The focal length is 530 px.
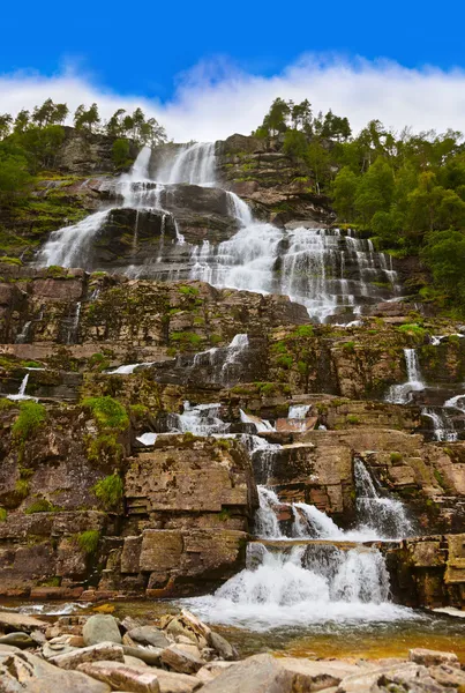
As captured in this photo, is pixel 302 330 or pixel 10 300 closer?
pixel 302 330

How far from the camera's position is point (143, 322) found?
32.4 metres

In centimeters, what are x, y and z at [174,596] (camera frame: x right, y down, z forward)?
(-113, 491, 1044)

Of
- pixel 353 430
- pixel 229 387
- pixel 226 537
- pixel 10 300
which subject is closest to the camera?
pixel 226 537

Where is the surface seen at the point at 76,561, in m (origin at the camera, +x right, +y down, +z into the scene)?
(-3.18, 4.39, 10.85)

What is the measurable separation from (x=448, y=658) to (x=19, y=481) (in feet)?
33.8

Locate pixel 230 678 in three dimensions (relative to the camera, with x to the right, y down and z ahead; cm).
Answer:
(-2, 285, 456)

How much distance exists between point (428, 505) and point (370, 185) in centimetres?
4185

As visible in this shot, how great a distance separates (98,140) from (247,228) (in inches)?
1389

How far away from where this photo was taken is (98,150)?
73.6 meters

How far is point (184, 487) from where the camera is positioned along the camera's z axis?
12484mm

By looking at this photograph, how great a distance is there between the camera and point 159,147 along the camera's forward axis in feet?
246

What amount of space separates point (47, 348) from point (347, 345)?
50.8ft

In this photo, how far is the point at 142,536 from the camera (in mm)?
10969

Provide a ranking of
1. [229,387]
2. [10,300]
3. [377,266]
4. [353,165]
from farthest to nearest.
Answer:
[353,165] > [377,266] > [10,300] > [229,387]

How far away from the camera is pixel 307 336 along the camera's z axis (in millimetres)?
26203

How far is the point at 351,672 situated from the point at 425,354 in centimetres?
2240

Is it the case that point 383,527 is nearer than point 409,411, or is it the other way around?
point 383,527

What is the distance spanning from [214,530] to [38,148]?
2695 inches

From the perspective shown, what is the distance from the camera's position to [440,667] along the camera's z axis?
500cm

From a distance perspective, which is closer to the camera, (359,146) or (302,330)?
(302,330)

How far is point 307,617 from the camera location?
9.38 meters

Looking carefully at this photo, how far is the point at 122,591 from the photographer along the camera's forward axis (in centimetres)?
1045
